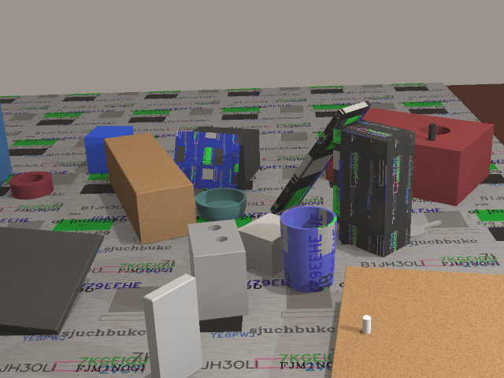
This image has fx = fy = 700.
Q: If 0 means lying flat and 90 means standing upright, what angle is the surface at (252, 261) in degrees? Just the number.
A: 90
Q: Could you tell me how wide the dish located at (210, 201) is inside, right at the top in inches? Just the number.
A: 2.2
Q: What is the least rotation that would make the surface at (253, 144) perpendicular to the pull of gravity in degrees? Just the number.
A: 90
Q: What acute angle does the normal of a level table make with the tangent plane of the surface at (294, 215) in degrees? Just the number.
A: 1
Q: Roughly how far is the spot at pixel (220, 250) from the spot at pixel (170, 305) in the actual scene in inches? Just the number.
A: 4.1
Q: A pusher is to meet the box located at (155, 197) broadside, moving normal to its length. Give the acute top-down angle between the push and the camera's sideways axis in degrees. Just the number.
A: 19
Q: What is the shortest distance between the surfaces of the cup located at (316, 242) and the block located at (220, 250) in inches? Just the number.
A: 1.6
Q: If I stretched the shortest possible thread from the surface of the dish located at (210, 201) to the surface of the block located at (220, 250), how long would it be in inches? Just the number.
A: 5.2
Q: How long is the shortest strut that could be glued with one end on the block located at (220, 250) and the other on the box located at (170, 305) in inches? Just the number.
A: 2.4
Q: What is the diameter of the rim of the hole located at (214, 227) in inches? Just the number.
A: 0.5
